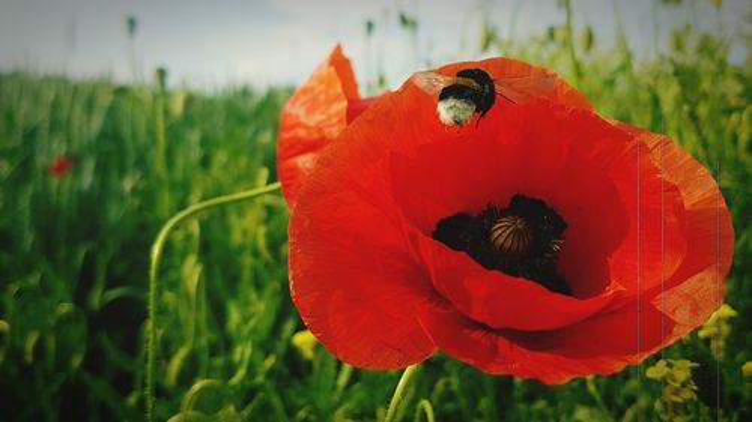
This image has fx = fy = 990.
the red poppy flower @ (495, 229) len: 7.4 cm
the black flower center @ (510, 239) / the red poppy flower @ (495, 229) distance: 0.4 cm
